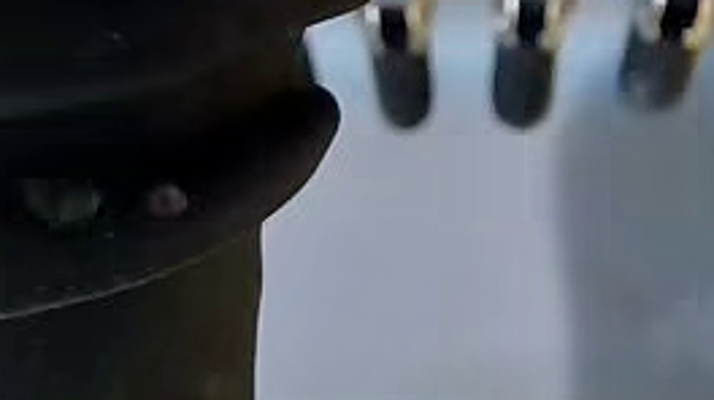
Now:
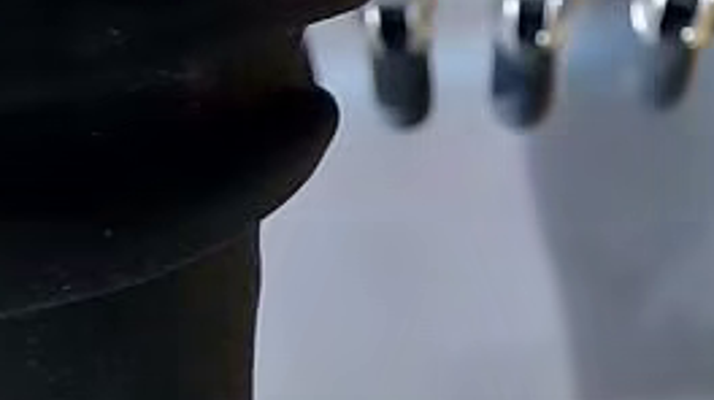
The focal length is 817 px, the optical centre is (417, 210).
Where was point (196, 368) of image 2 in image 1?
on the gripper
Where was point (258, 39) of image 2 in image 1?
on the gripper
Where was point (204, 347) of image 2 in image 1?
on the gripper
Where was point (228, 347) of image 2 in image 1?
on the gripper
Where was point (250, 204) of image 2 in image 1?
on the gripper
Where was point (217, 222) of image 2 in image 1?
on the gripper
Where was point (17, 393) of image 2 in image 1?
on the gripper
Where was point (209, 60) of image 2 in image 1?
on the gripper
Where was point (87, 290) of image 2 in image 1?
on the gripper
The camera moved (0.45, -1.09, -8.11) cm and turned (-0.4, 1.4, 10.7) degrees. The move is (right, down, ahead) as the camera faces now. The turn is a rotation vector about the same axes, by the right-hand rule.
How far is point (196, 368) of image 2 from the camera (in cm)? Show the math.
Same point in image 1: it moves with the camera, so can't triangulate
Depth ~ 7.9 cm
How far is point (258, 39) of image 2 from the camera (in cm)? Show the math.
Same point in image 1: it moves with the camera, so can't triangulate
Depth ~ 6.4 cm
